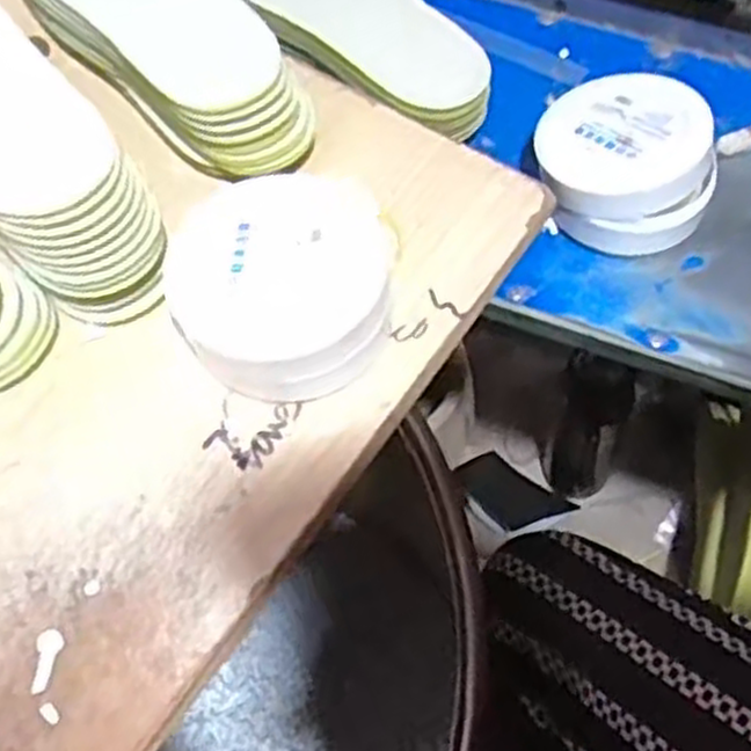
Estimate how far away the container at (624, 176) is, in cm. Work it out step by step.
Edges: (533, 153), (716, 153)
Actual size ≈ 11.1 cm
Size in the image = 716 − 533 = 183 px
Focal length ≈ 890 px
Depth = focal length × actual size / size in the image = 890 × 11.1 / 183 = 54.0 cm
